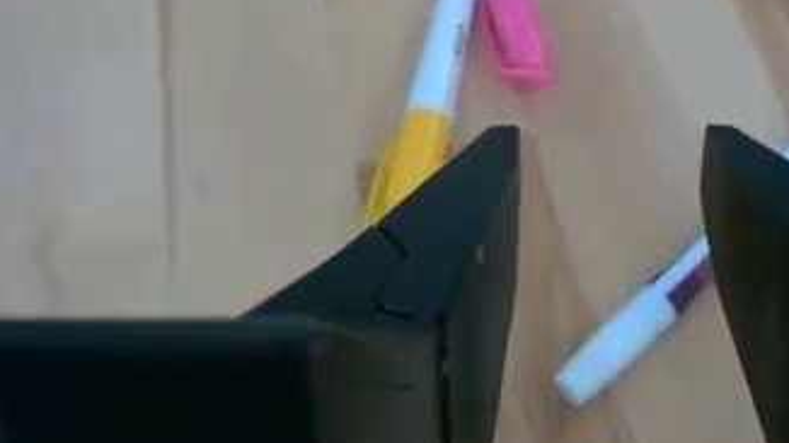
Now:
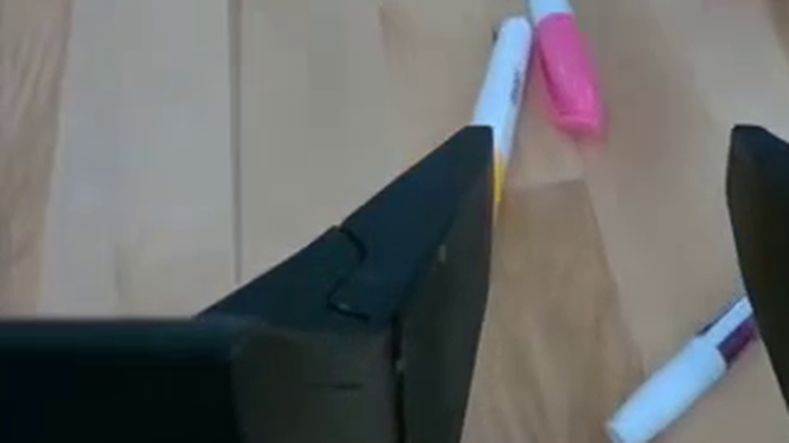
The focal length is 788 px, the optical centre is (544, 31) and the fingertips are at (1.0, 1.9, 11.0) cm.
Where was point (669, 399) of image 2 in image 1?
[619, 349]
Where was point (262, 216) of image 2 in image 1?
[197, 184]
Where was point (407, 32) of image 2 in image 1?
out of view
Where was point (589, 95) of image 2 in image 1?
[536, 47]
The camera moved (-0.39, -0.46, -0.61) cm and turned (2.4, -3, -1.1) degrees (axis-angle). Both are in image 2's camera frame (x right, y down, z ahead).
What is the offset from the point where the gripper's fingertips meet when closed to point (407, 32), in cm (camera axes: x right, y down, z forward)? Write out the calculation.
Match in image 1: out of view, so can't triangulate
Estimated depth ≈ 23.6 cm
Right of the camera = (x - centre x) · depth / focal length = (407 - 544) · 23.6 / 788 = -4.1 cm
Down from the camera = (y - centre y) · depth / focal length = (32 - 31) · 23.6 / 788 = 0.0 cm
Offset = (right, down, depth) - fingertips = (-4.1, 0.0, 23.6) - (1.0, 1.9, 11.0) = (-5.1, -1.9, 12.6) cm
Is that point where the fingertips would close? no
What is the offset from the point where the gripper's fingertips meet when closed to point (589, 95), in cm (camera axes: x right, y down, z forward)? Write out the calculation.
Match in image 1: (536, 47)
Lens distortion: small
Without the rotation = (536, 47) rotated by (-2.4, 3, 1.1) degrees = (577, 80)
Shift in y = 80 - 95 = -15 px
Pixels from centre = 80 - 31 = 49 px
Depth = (focal length · move down - pixels from centre · move ahead) / shift = (788 · (-0.46) - 49 · (-0.61)) / (-15) = (-362.48 - (-29.89)) / (-15) = -332.59 / (-15) = 22.2 cm
Right of the camera = (x - centre x) · depth / focal length = (589 - 544) · 22.2 / 788 = 1.3 cm
Down from the camera = (y - centre y) · depth / focal length = (95 - 31) · 22.2 / 788 = 1.8 cm
Offset = (right, down, depth) - fingertips = (1.3, 1.8, 22.2) - (1.0, 1.9, 11.0) = (0.3, -0.1, 11.2) cm
Is that point where the fingertips would close? no
